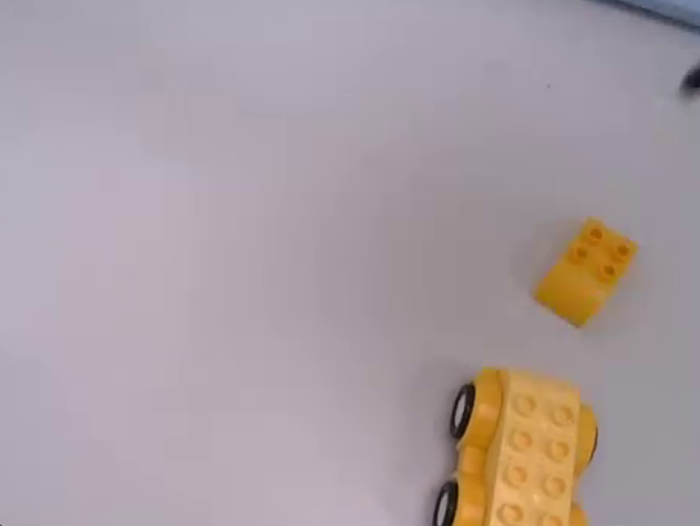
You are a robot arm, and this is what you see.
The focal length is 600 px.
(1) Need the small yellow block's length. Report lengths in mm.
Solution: 54 mm
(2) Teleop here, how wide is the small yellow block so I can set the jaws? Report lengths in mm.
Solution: 32 mm
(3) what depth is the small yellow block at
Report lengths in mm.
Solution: 310 mm
